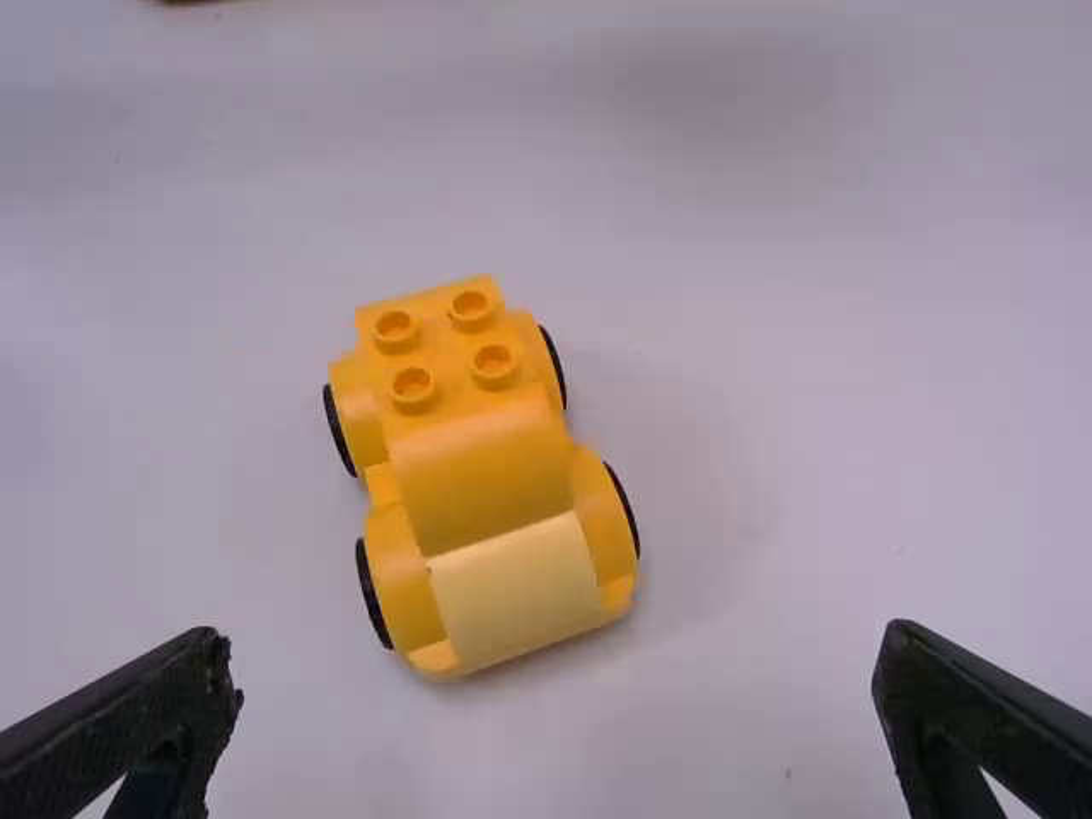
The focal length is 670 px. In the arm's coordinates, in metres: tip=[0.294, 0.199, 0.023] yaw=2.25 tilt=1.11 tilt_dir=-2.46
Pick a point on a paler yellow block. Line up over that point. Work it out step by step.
Paler yellow block: at (499, 550)
Going straight down, the gripper lands at: (558, 755)
Gap right in the image ≈ -0.011 m
Gap up in the image ≈ 0.031 m
Image right, in the arm's axes = (cos(yaw), sin(yaw)) = (cos(2.25), sin(2.25)) = (-0.628, 0.778)
Image up, in the arm's axes = (-sin(yaw), cos(yaw)) = (-0.778, -0.628)
Move = gap right * image right + gap up * image up = -0.011 * (-0.628, 0.778) + 0.031 * (-0.778, -0.628) = (-0.017, -0.028) m
Goal = tip + move = (0.294, 0.199) + (-0.017, -0.028) = (0.277, 0.171) m
Length of the move = sqrt((-0.017)^2 + (-0.028)^2) = 0.033 m
Lined up already (within 0.02 m)? 0.033 >= 0.02, so no
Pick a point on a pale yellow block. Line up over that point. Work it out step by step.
Pale yellow block: at (517, 592)
Going straight down, the gripper lands at: (558, 755)
Gap right in the image ≈ -0.007 m
Gap up in the image ≈ 0.025 m
Image right, in the arm's axes = (cos(yaw), sin(yaw)) = (cos(2.25), sin(2.25)) = (-0.628, 0.778)
Image up, in the arm's axes = (-sin(yaw), cos(yaw)) = (-0.778, -0.628)
Move = gap right * image right + gap up * image up = -0.007 * (-0.628, 0.778) + 0.025 * (-0.778, -0.628) = (-0.015, -0.021) m
Goal = tip + move = (0.294, 0.199) + (-0.015, -0.021) = (0.279, 0.178) m
Length of the move = sqrt((-0.015)^2 + (-0.021)^2) = 0.026 m
Lined up already (within 0.02 m)? 0.026 >= 0.02, so no
